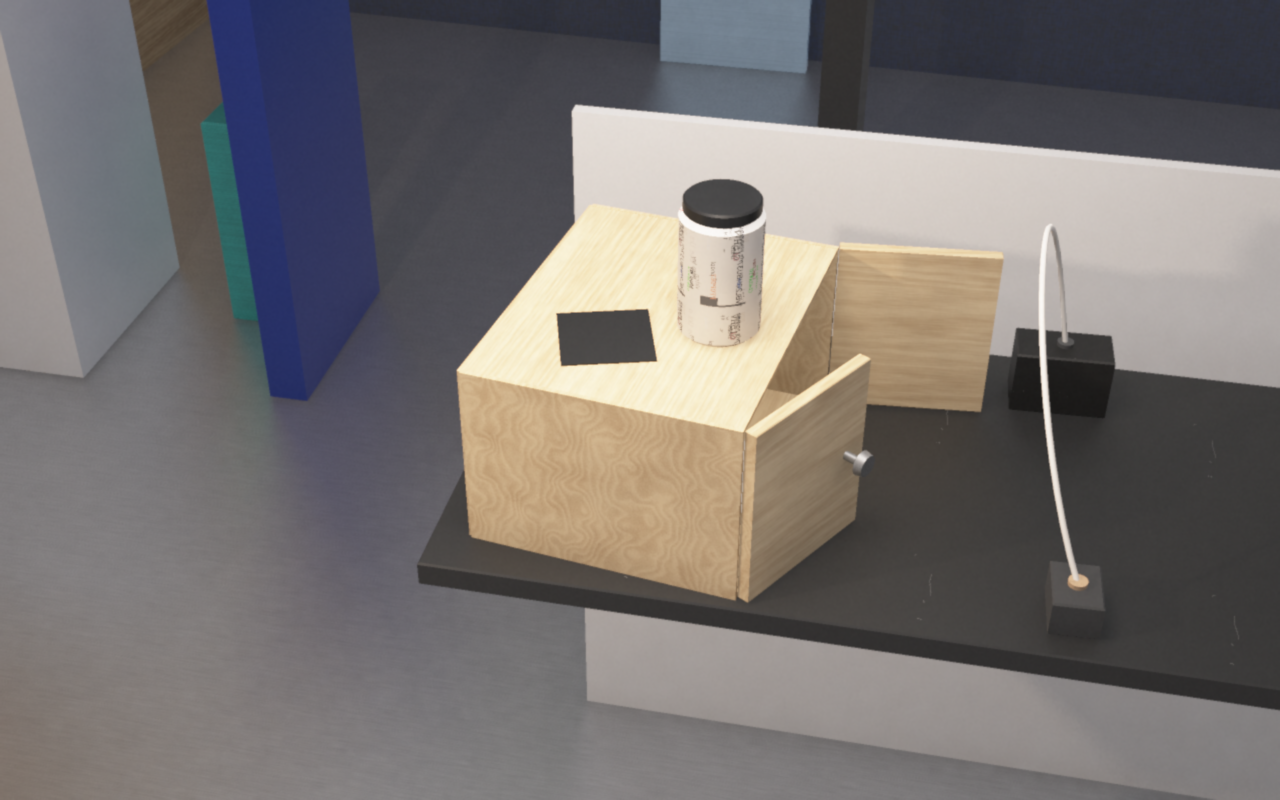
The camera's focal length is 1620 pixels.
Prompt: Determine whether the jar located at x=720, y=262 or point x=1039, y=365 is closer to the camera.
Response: the jar located at x=720, y=262

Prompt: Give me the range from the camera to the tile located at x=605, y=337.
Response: 5.4 ft

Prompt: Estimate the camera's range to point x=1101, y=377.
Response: 6.1 ft

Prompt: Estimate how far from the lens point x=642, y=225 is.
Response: 6.0 ft

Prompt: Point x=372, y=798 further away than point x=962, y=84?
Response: no

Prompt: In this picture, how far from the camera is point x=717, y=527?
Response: 5.2 ft

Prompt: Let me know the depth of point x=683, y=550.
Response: 5.3 ft

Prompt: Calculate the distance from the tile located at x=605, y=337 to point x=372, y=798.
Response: 4.2 ft

